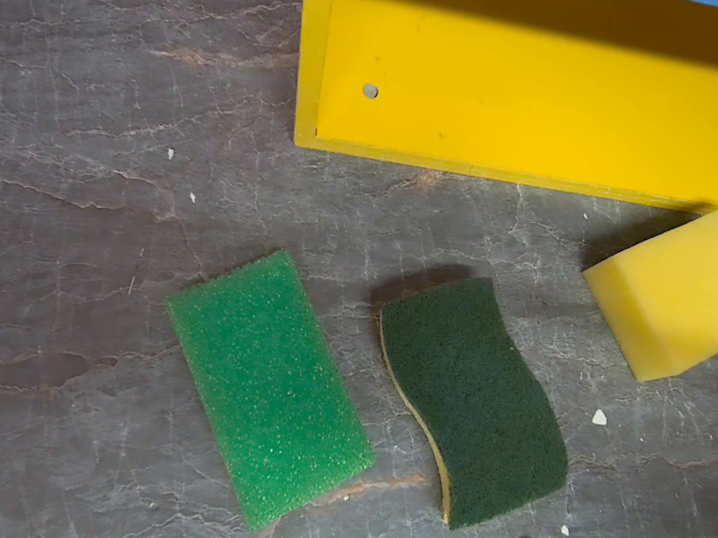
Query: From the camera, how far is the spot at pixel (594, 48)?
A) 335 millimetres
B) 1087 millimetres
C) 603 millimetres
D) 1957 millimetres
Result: A) 335 millimetres
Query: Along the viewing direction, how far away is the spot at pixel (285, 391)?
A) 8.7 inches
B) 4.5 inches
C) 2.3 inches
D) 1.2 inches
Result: A) 8.7 inches
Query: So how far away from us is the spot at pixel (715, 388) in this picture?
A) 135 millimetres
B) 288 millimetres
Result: B) 288 millimetres
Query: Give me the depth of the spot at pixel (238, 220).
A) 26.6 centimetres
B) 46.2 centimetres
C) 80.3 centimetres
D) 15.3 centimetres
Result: A) 26.6 centimetres
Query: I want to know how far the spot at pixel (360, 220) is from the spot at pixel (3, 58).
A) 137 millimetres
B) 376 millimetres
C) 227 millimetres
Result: C) 227 millimetres
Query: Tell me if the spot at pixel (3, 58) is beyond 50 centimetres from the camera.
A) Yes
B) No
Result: B) No
